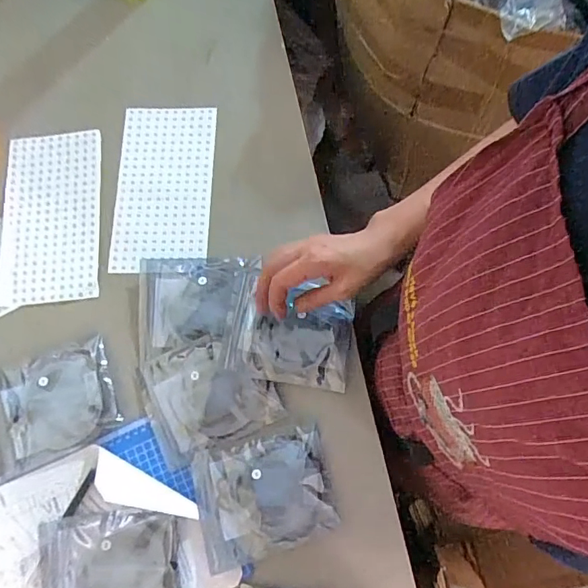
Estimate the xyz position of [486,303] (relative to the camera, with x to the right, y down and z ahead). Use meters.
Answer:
(0.117, 0.006, 0.271)

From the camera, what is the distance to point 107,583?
0.51m

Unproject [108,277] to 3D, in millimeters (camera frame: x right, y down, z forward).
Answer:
(-231, -18, 631)

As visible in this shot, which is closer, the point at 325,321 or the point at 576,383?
the point at 576,383

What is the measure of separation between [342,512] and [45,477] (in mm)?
342

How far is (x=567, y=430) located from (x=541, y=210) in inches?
4.61

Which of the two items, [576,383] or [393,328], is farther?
[393,328]

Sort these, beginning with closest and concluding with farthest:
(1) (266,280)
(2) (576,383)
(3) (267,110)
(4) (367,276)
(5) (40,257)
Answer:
(2) (576,383) < (4) (367,276) < (1) (266,280) < (5) (40,257) < (3) (267,110)

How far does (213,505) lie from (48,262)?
1.223 feet

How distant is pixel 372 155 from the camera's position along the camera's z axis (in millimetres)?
825

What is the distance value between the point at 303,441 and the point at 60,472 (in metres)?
0.28

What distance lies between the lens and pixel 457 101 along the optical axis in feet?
2.06

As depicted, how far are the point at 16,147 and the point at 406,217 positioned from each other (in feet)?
1.80

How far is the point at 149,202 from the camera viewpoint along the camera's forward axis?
64.8cm

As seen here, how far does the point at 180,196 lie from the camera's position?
645 mm

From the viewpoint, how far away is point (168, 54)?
2.946 ft

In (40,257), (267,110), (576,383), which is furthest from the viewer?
(267,110)

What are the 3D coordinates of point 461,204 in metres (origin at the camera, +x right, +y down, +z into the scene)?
(0.115, -0.060, 0.310)

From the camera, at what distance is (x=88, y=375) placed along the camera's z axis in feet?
1.92

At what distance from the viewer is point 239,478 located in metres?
0.53

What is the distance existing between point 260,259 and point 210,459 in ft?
0.79

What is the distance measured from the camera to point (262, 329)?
1.848ft
